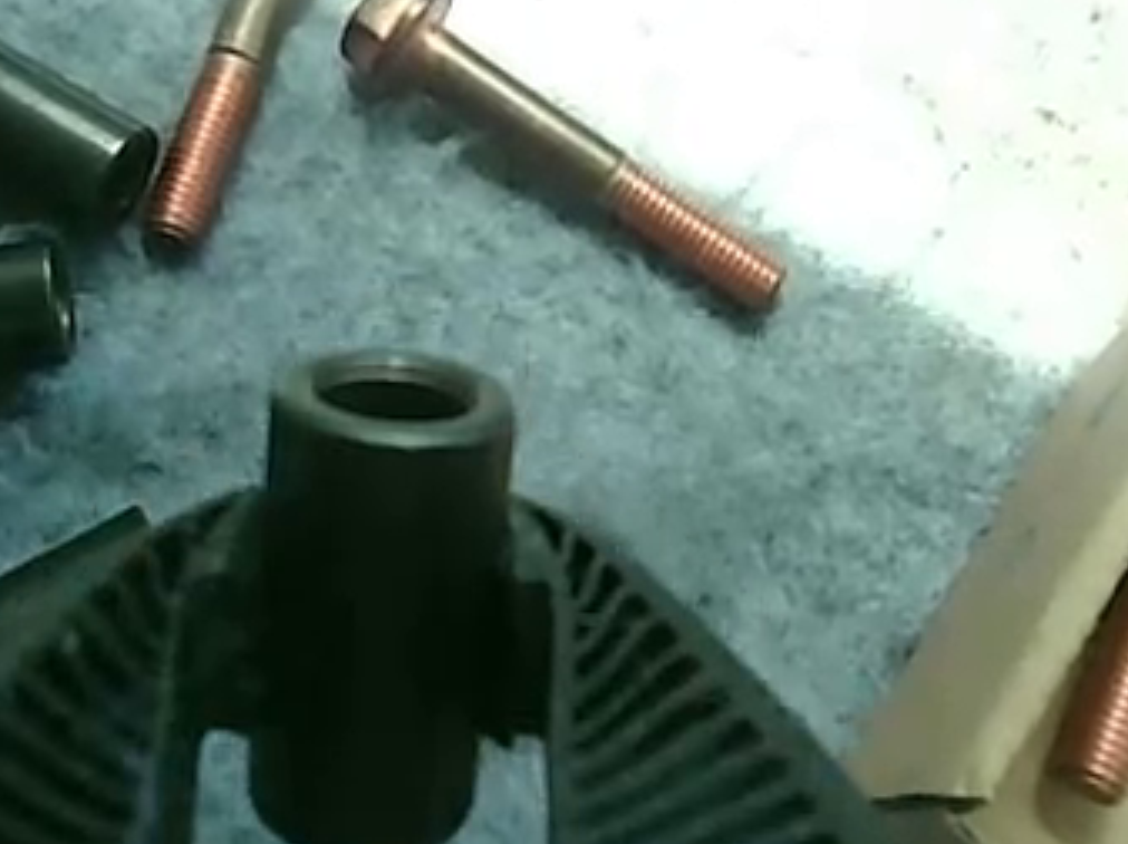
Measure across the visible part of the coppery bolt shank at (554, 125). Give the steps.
Real size ≈ 6.7 cm
Opposite edges: (357, 11), (742, 234)
Size in the image = √((742 - 357)² + (234 - 11)²) = 445 px
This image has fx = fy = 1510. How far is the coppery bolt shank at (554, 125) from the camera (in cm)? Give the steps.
Distance from the camera = focal length × real size / size in the image = 1510 × 6.7 / 445 = 22.7 cm
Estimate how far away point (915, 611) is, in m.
0.209
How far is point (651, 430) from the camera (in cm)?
21.6
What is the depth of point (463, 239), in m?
0.226
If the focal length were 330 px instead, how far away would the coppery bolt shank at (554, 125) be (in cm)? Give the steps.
Distance from the camera = focal length × real size / size in the image = 330 × 6.7 / 445 = 5.0 cm
